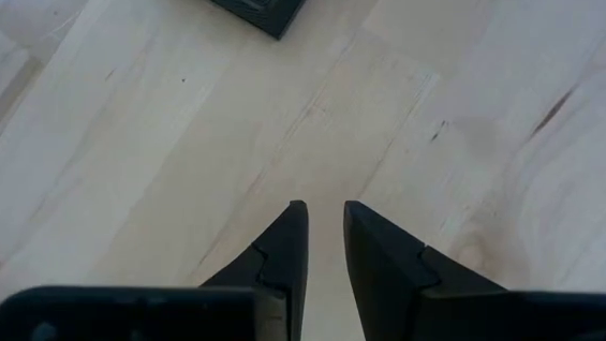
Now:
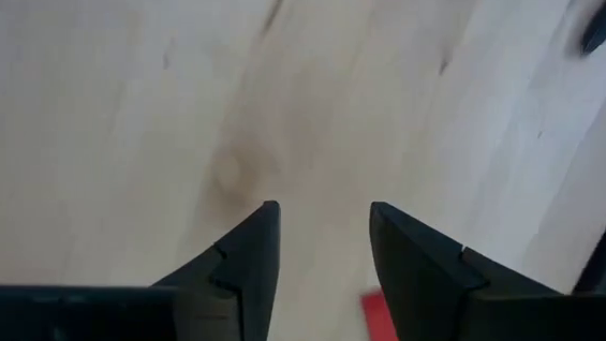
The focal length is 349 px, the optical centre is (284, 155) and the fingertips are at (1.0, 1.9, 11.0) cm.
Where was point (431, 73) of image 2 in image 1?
out of view
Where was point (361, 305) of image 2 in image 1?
out of view
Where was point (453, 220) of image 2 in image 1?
out of view
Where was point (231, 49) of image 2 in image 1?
[499, 142]
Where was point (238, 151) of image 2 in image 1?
[484, 242]
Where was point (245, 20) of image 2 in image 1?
[519, 118]
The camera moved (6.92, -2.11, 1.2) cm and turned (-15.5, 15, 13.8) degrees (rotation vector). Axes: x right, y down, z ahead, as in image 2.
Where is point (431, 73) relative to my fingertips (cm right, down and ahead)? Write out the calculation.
Same point in image 1: out of view, so can't triangulate
Depth ≈ 17.3 cm
Right of the camera = (x - centre x) * depth / focal length = (431 - 284) * 17.3 / 349 = 7.3 cm
Down from the camera = (y - centre y) * depth / focal length = (73 - 155) * 17.3 / 349 = -4.1 cm
From the fingertips = (right, down, depth) - fingertips = (7.3, -4.1, 17.3) - (1.0, 1.9, 11.0) = (6.3, -6.0, 6.3) cm
Between the fingers? no
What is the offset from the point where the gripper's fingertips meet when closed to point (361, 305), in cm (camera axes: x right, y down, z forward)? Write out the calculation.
Same point in image 1: out of view, so can't triangulate
Depth ≈ 18.9 cm
Right of the camera = (x - centre x) * depth / focal length = (361 - 284) * 18.9 / 349 = 4.2 cm
Down from the camera = (y - centre y) * depth / focal length = (305 - 155) * 18.9 / 349 = 8.1 cm
From the fingertips = (right, down, depth) - fingertips = (4.2, 8.1, 18.9) - (1.0, 1.9, 11.0) = (3.2, 6.2, 7.9) cm
Between the fingers? no
